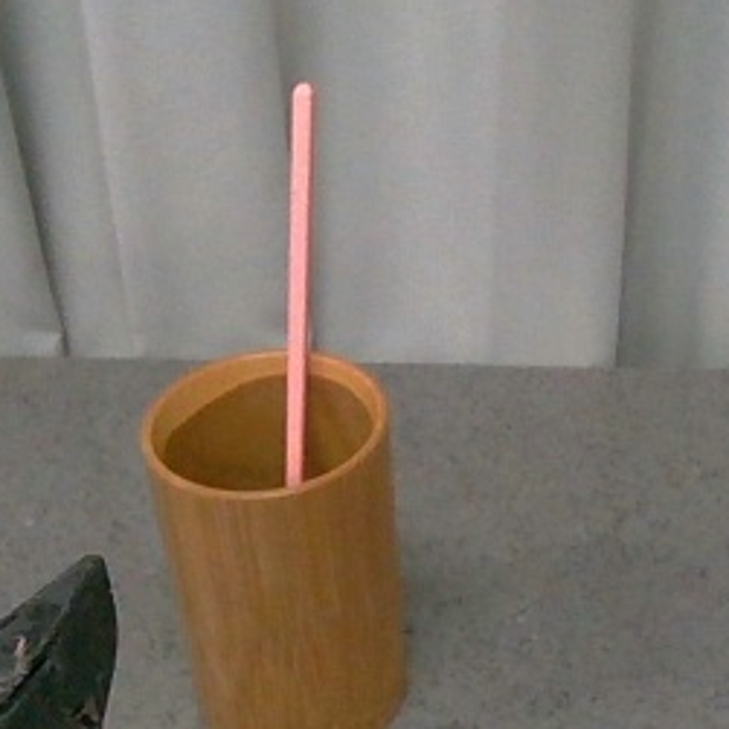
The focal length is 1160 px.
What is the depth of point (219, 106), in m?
0.566
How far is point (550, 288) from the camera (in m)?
0.631
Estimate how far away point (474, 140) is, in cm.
58.6
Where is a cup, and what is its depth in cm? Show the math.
Pixel: (286, 573)
Edges: (173, 569), (396, 551)
Size in pixels = √((396 − 173)² + (569 − 551)²) = 224 px
Actual size ≈ 7.4 cm
Depth = focal length × actual size ÷ size in pixels = 1160 × 7.4 ÷ 224 = 38.3 cm
